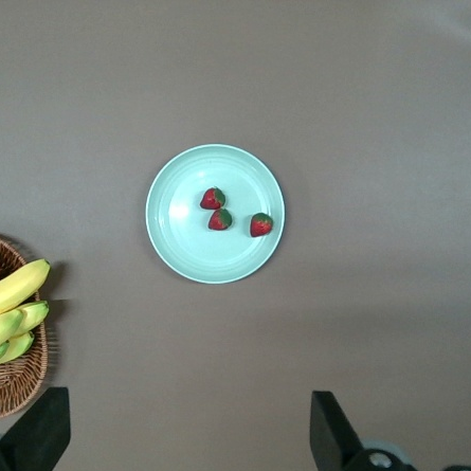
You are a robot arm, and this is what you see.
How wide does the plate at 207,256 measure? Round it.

My estimate is 20 centimeters.

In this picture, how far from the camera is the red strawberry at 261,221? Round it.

That's 58 centimeters.

